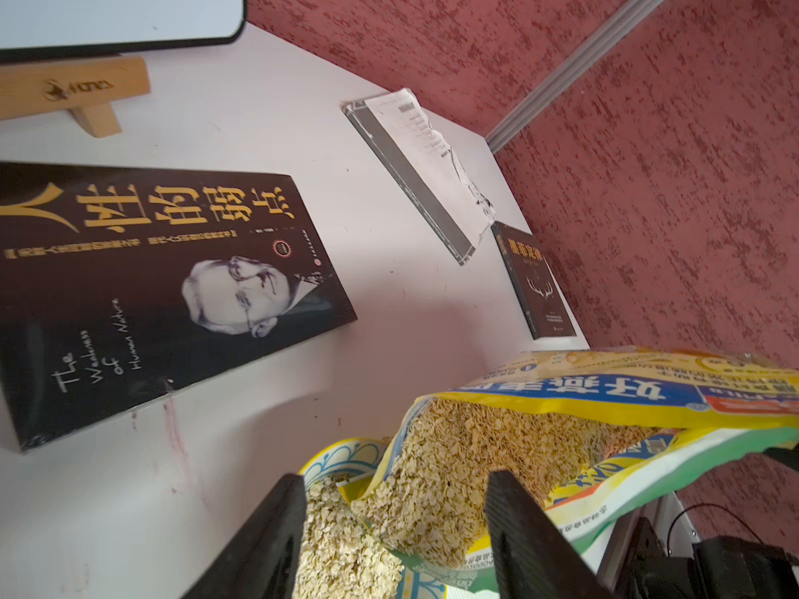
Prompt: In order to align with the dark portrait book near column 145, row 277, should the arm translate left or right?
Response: left

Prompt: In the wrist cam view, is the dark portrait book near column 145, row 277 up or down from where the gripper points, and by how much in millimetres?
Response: up 4 mm

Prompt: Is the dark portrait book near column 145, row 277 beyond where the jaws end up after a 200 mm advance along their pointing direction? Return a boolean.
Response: false

